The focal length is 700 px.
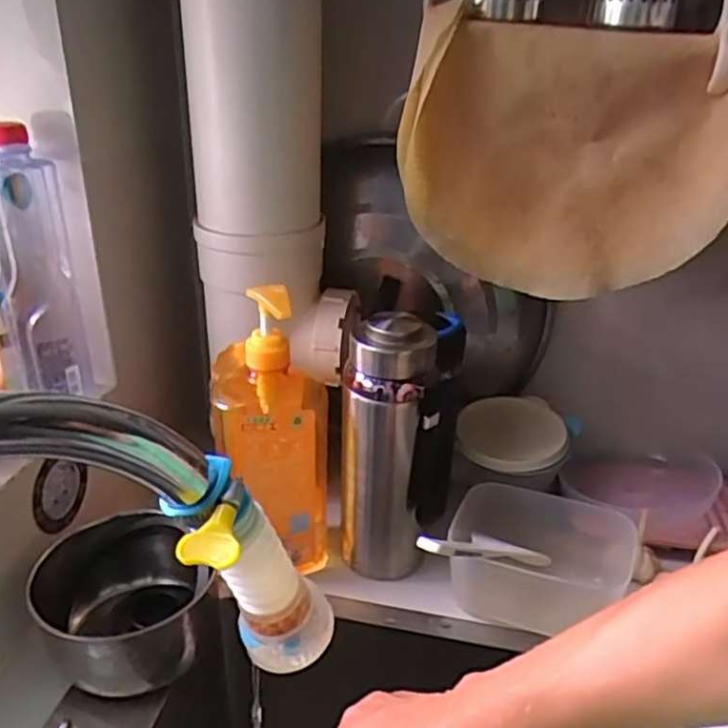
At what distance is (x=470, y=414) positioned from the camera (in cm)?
71.9

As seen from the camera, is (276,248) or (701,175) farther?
(276,248)

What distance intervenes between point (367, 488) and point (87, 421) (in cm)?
37.1

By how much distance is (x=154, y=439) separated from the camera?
256 millimetres

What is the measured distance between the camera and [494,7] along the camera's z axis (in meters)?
0.513

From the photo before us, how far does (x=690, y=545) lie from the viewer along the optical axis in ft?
2.161

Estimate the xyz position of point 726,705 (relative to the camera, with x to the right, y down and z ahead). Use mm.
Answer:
(173, 163, 330)

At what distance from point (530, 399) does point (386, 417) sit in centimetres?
25.3

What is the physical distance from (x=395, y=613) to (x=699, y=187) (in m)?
0.416

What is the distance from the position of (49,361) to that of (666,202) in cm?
51.5

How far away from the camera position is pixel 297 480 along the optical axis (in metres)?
0.582

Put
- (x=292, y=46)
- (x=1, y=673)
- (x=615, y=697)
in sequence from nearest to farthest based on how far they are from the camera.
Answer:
1. (x=615, y=697)
2. (x=1, y=673)
3. (x=292, y=46)

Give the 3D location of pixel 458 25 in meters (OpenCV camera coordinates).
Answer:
(0.068, -0.242, 0.511)

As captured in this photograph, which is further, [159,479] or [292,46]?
[292,46]

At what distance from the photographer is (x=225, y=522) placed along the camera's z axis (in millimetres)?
261

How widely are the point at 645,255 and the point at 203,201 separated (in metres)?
0.363

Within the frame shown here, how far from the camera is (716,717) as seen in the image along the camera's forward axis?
33.5 centimetres

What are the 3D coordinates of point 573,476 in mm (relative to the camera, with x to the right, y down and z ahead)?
(222, 120, 741)

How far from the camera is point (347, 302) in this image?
0.642m

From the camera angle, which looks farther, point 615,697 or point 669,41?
point 669,41

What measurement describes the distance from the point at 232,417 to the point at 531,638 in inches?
12.08

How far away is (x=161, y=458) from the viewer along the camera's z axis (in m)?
0.258

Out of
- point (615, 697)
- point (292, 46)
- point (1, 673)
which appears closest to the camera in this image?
point (615, 697)
